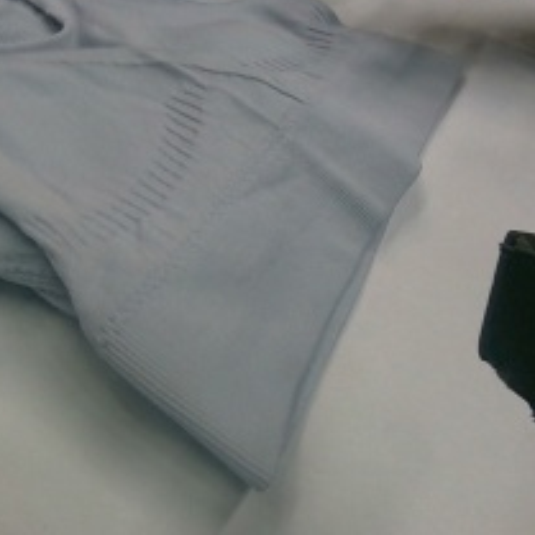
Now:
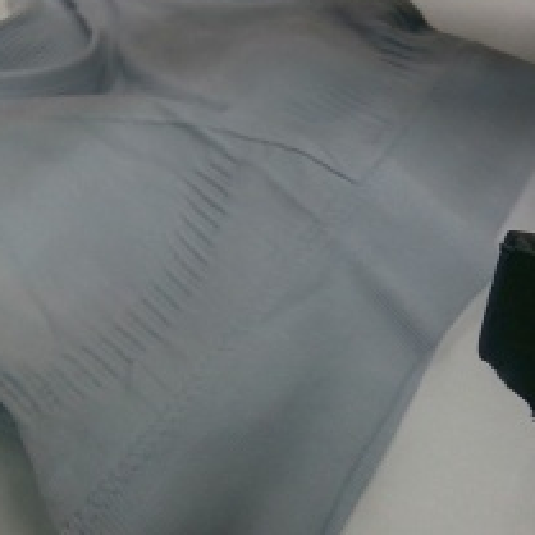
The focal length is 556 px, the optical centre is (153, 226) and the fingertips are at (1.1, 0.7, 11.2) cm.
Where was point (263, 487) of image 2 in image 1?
[259, 318]
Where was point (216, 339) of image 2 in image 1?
[206, 209]
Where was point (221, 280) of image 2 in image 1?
[205, 169]
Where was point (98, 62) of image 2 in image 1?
[71, 40]
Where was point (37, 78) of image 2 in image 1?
[20, 49]
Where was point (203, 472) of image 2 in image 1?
[210, 299]
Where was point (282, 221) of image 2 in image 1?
[249, 128]
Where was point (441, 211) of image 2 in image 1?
[374, 126]
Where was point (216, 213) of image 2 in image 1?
[194, 124]
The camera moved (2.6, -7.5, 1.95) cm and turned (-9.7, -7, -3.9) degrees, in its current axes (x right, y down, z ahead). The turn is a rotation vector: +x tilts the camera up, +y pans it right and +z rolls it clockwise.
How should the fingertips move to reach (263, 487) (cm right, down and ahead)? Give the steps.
Same point in image 1: (259, 318)
Lens distortion: small
Corrected for the turn = (259, 318) rotated by (9.7, 7, 3.9) degrees = (326, 234)
Shift in y = 234 − 487 = -253 px
Pixels from centre = 234 − 226 = 8 px
Depth = (focal length × move down − pixels from centre × move ahead) ÷ shift = (556 × (-7.5) − 8 × 1.95) ÷ (-253) = (-4170 − 15.6) ÷ (-253) = -4185.6 ÷ (-253) = 16.5 cm
Right of the camera = (x − centre x) × depth ÷ focal length = (263 − 153) × 16.5 ÷ 556 = 3.3 cm
Down from the camera = (y − centre y) × depth ÷ focal length = (487 − 226) × 16.5 ÷ 556 = 7.7 cm
From the fingertips = (right, down, depth) − fingertips = (3.3, 7.7, 16.5) − (1.1, 0.7, 11.2) = (2.2, 7.0, 5.3) cm
Between the fingers? no
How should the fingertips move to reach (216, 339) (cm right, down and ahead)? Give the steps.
Same point in image 1: (206, 209)
Lens distortion: small
Corrected for the turn = (206, 209) rotated by (9.7, 7, 3.9) degrees = (282, 118)
Shift in y = 118 − 339 = -221 px
Pixels from centre = 118 − 226 = -108 px
Depth = (focal length × move down − pixels from centre × move ahead) ÷ shift = (556 × (-7.5) − (-108) × 1.95) ÷ (-221) = (-4170 − (-210.6)) ÷ (-221) = -3959.4 ÷ (-221) = 17.9 cm
Right of the camera = (x − centre x) × depth ÷ focal length = (216 − 153) × 17.9 ÷ 556 = 2.0 cm
Down from the camera = (y − centre y) × depth ÷ focal length = (339 − 226) × 17.9 ÷ 556 = 3.6 cm
From the fingertips = (right, down, depth) − fingertips = (2.0, 3.6, 17.9) − (1.1, 0.7, 11.2) = (0.9, 2.9, 6.7) cm
Between the fingers? no
